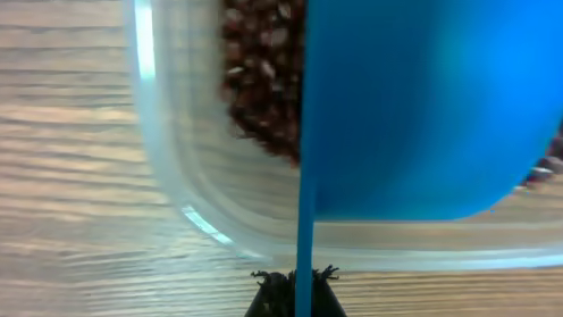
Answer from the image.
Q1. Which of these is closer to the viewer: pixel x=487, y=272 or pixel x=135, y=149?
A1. pixel x=135, y=149

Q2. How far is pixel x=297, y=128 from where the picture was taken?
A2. roughly 132 mm

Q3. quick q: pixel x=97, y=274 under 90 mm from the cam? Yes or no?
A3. no

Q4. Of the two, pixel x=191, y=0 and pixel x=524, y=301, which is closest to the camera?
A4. pixel x=191, y=0

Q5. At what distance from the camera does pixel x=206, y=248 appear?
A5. roughly 186 mm

